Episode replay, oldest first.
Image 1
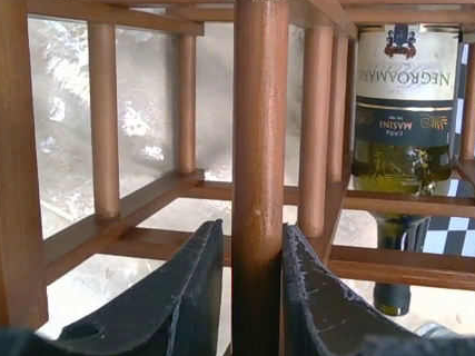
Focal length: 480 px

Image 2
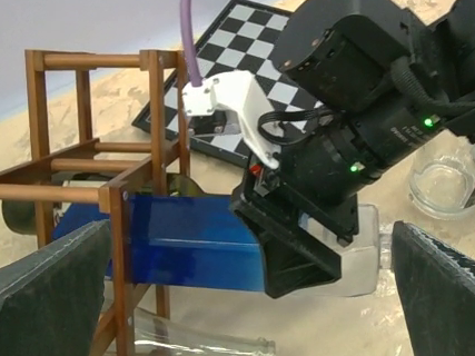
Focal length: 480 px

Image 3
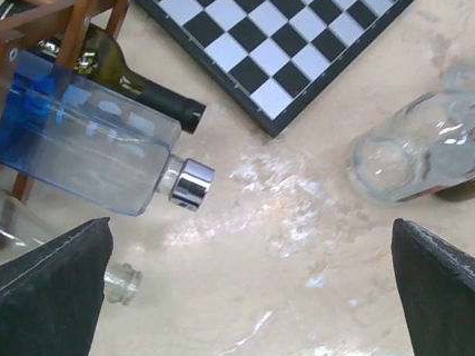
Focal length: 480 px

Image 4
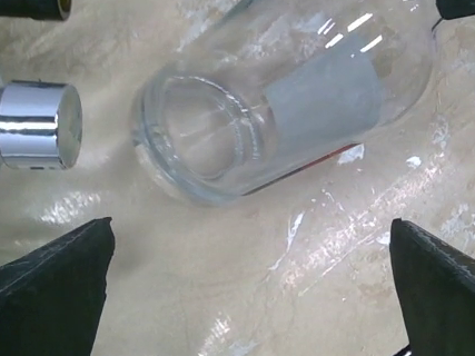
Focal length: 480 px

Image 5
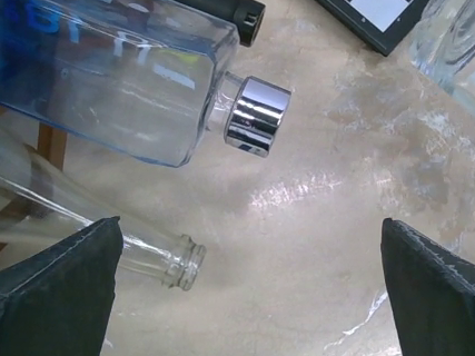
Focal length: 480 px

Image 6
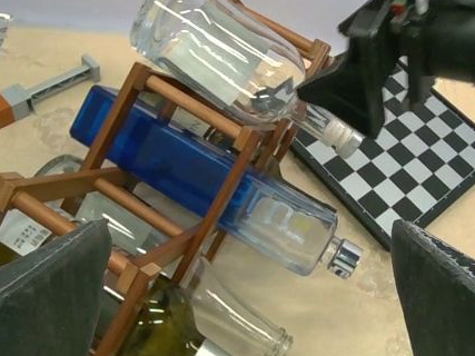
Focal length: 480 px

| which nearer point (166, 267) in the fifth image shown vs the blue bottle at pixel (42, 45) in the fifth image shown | The blue bottle at pixel (42, 45) in the fifth image shown |
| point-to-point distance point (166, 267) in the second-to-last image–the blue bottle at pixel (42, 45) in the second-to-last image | 13.6 cm |
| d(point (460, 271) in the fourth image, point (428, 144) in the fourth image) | 27.1 cm |
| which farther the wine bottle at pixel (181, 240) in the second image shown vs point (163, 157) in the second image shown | Point (163, 157) in the second image shown |
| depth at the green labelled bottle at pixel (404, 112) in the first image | 31.9 cm |
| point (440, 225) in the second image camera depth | 58.4 cm |
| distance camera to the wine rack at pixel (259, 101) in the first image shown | 10.7 cm |
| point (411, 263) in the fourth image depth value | 12.4 cm |
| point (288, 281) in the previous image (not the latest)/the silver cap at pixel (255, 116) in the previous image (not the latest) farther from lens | Point (288, 281) in the previous image (not the latest) |
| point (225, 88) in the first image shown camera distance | 36.3 cm |
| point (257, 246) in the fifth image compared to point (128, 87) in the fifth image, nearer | Point (128, 87) in the fifth image |
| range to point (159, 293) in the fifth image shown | 35.0 cm |
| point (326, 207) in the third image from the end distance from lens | 34.2 cm |
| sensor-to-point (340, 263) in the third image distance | 51.7 cm |
